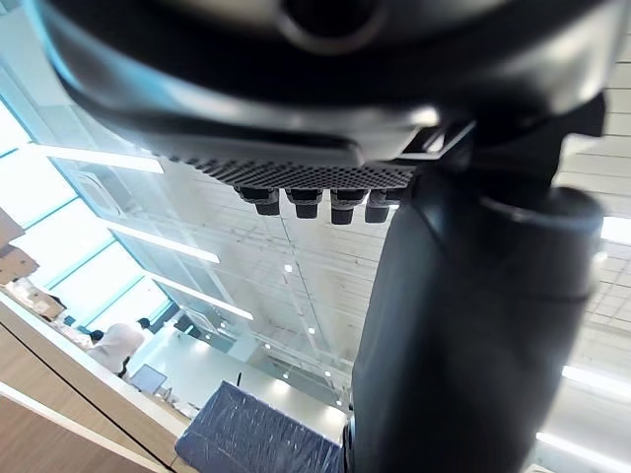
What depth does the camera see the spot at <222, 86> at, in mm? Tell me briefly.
Measured from the camera, the spot at <222, 86> is 41 mm away.
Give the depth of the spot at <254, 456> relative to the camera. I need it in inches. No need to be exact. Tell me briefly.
Along the camera's viewing axis, the spot at <254, 456> is 6 in out.
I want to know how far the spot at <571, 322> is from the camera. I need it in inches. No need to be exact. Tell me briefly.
Seen from the camera, the spot at <571, 322> lies at a depth of 2 in.
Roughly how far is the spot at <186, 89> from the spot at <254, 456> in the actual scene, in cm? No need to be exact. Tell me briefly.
Taking depth into account, the spot at <186, 89> and the spot at <254, 456> are 16 cm apart.
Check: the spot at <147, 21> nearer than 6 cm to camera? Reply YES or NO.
YES
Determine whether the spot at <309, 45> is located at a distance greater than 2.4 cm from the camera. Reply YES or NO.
YES
